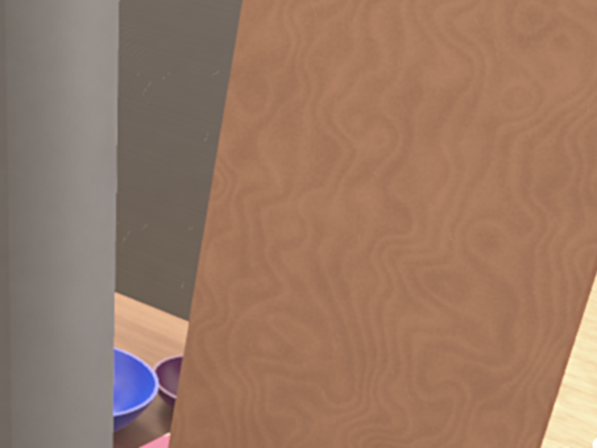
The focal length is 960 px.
What depth would a depth sensor at the camera report for the point at (x=554, y=332)?
[A] 0.254 m
[B] 1.207 m
[C] 0.554 m
[D] 2.631 m

C

Now find how far the point at (x=323, y=146) is from the point at (x=554, y=332).
[A] 0.027 m
[B] 0.051 m
[C] 0.172 m
[D] 0.093 m

C

How much distance separates the camera from the point at (x=330, y=186)?
[A] 0.152 m
[B] 0.296 m
[C] 0.575 m
[D] 1.119 m

C

